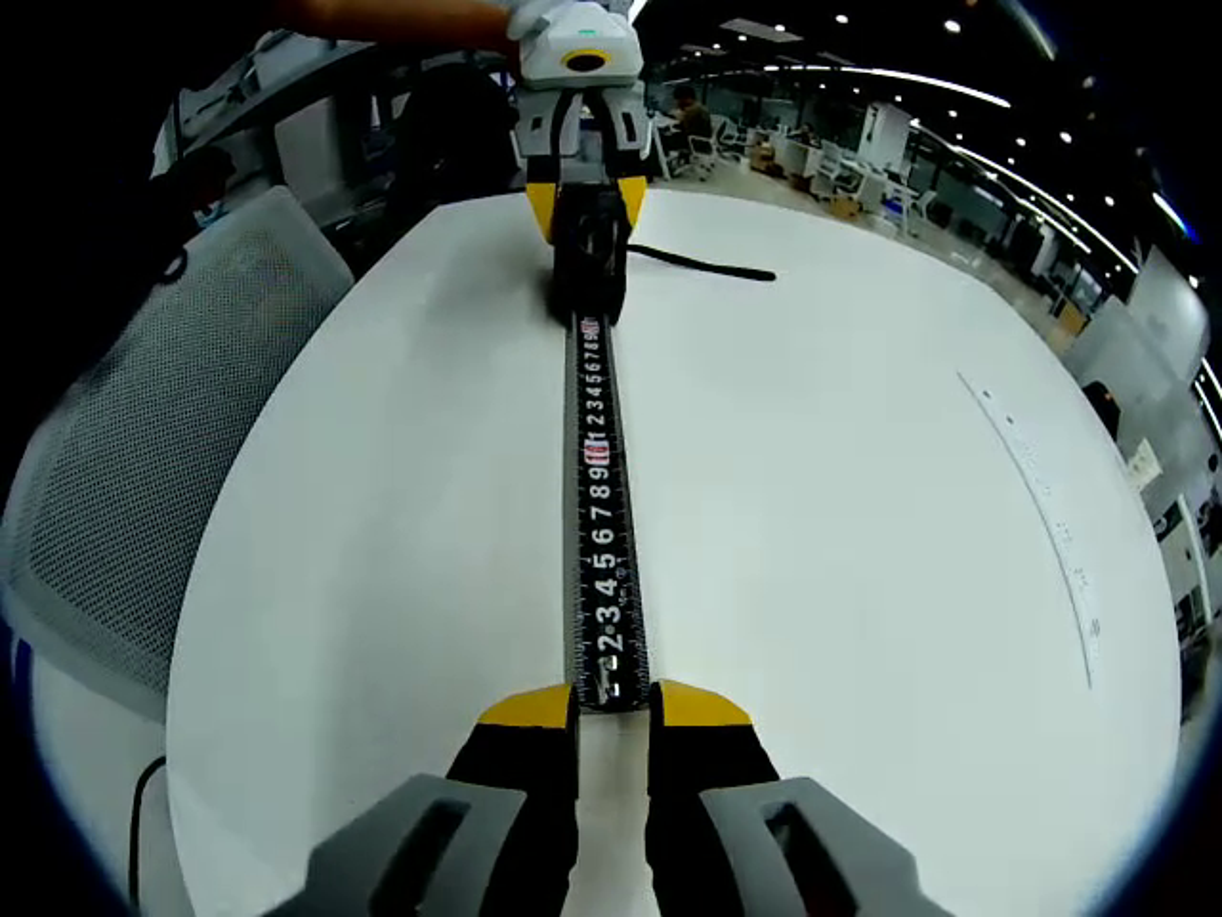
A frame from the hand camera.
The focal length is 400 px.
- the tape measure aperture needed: 0.024 metres
